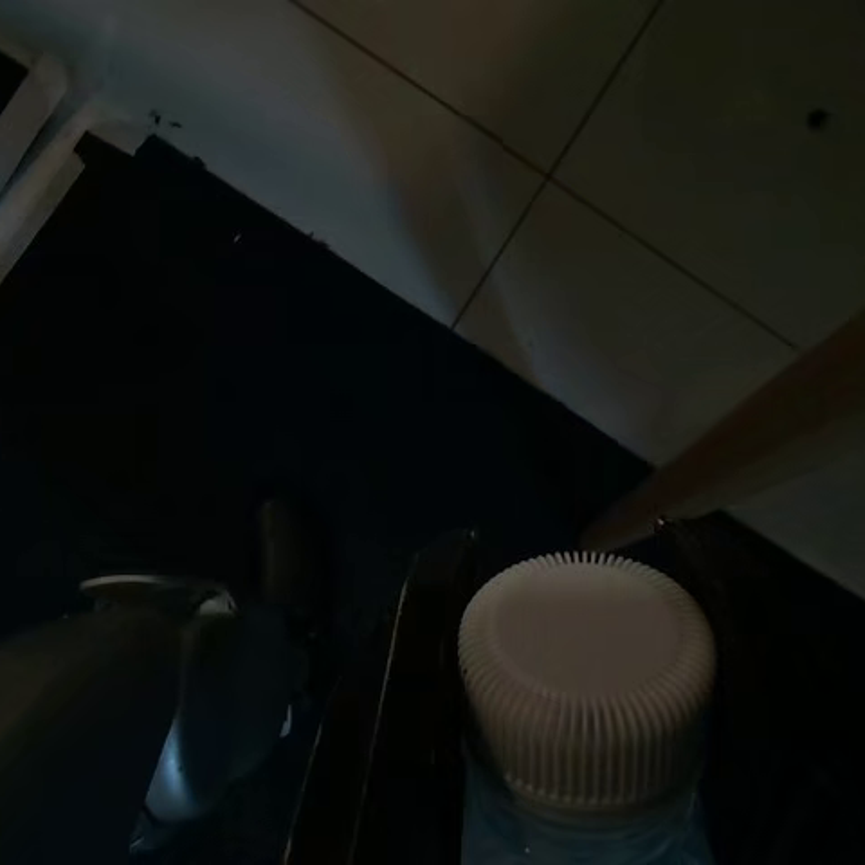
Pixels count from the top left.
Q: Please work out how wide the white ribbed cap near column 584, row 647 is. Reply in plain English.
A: Around 0.024m, I'd say.
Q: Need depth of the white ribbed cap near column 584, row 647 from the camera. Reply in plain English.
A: 0.071m or so.
